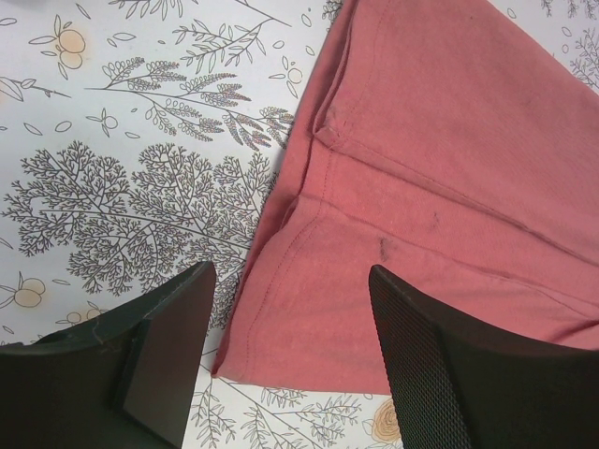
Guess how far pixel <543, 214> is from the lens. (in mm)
284

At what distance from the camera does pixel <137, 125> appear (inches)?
7.0

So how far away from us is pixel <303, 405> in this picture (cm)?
24.4

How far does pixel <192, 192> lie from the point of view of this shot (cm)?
19.2

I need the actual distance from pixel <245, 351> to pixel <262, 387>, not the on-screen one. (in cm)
3.8

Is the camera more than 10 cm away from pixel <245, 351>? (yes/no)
yes

